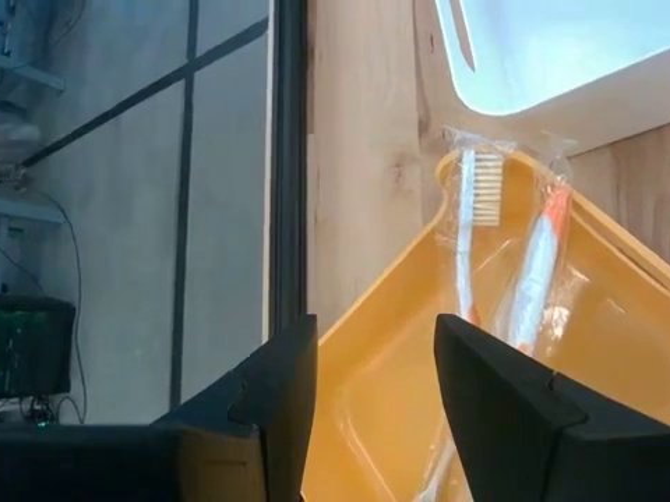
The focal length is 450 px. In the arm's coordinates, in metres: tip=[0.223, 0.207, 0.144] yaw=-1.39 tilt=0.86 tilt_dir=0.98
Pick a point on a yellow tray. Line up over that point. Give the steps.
Yellow tray: pixel (653, 347)
Going straight down, the gripper lands at: (560, 341)
Offset right in the image: about 0.038 m
Offset up in the image: about -0.004 m
Image right, in the arm's axes = (cos(yaw), sin(yaw)) = (cos(-1.39), sin(-1.39)) = (0.180, -0.984)
Image up, in the arm's axes = (-sin(yaw), cos(yaw)) = (0.984, 0.180)
Move = offset right * image right + offset up * image up = 0.038 * (0.180, -0.984) + (-0.004) * (0.984, 0.180) = (0.003, -0.038) m
Target = tip + move = (0.223, 0.207) + (0.003, -0.038) = (0.226, 0.169) m
Distance to move = sqrt(0.003^2 + (-0.038)^2) = 0.038 m
Already lined up (within 0.02 m)? 0.038 >= 0.02, so no
